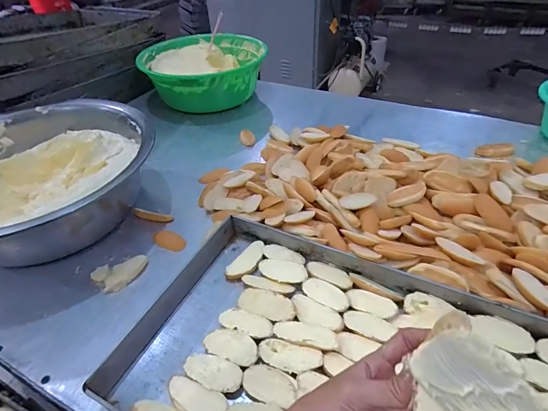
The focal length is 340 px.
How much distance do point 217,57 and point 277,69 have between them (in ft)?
3.96

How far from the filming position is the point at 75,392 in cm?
48.9

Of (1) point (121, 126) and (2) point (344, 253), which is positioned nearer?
(2) point (344, 253)

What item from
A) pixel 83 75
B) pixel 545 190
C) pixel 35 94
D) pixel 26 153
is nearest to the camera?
pixel 545 190

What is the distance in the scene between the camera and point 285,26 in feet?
6.89

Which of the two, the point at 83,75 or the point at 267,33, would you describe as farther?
the point at 267,33

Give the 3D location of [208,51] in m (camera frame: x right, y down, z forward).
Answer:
(-0.222, -0.521, 1.159)

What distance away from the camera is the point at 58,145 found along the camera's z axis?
31.46 inches

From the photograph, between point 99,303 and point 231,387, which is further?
point 99,303

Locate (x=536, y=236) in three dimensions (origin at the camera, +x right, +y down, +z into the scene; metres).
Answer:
(0.459, 0.055, 0.601)

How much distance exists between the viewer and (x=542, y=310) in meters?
0.50

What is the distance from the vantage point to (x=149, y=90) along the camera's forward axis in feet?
3.82

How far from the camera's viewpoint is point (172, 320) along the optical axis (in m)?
0.56

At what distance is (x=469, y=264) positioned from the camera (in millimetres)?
562

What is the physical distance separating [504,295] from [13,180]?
1.01m

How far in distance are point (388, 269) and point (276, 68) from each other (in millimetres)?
1970

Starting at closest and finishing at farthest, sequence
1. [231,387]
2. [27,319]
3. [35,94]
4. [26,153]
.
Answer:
[231,387], [27,319], [26,153], [35,94]

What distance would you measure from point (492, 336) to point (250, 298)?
1.187 ft

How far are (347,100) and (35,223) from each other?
91.6 cm

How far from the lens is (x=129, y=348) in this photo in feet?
1.63

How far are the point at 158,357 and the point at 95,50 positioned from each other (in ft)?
3.01

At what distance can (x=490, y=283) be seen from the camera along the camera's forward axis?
1.777 ft

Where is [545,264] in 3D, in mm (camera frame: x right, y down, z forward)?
(426, 93, 540)
